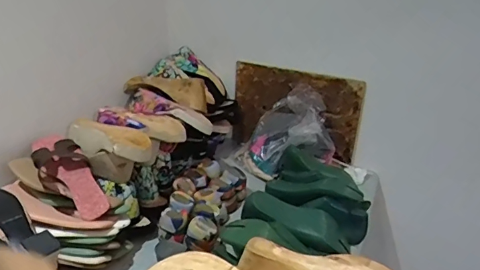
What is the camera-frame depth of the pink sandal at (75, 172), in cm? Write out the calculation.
Edge pixels: (47, 136), (90, 220)
Real span parallel to the image plane ≈ 19.1 cm
Apparent span = √((90 − 47)² + (220 − 136)²) = 94 px
Focal length ≈ 430 px
Depth = focal length × real span ÷ apparent span = 430 × 19.1 ÷ 94 = 87.4 cm
